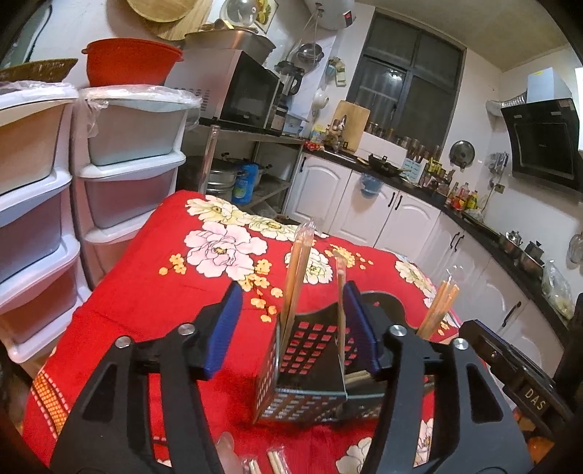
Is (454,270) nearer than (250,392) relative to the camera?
No

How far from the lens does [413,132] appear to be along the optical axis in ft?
6.36

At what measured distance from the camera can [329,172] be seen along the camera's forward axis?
1.71 m

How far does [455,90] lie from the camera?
1586mm

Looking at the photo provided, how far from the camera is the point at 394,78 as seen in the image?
1841 millimetres

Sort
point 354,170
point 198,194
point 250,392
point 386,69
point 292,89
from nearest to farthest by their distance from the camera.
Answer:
point 250,392 → point 198,194 → point 292,89 → point 354,170 → point 386,69

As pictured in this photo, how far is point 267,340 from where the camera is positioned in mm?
293

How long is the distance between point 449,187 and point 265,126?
1.93 metres

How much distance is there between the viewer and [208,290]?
0.34 metres

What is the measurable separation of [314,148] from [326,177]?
0.820 ft

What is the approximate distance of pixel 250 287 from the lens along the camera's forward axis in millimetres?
375

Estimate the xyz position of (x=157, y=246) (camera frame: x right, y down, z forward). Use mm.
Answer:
(-255, 25, 377)

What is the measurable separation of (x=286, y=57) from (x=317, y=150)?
0.89 m

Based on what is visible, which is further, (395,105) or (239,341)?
(395,105)

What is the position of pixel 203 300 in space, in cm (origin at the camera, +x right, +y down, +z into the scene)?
(-13.5, 10.3, 31.6)

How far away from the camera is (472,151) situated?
1.64 m

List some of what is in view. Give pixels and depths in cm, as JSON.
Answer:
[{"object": "black perforated utensil holder", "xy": [310, 368], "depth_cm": 23.3}, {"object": "red flowered cloth", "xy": [153, 291], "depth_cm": 29.0}]

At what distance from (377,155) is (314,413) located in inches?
89.16
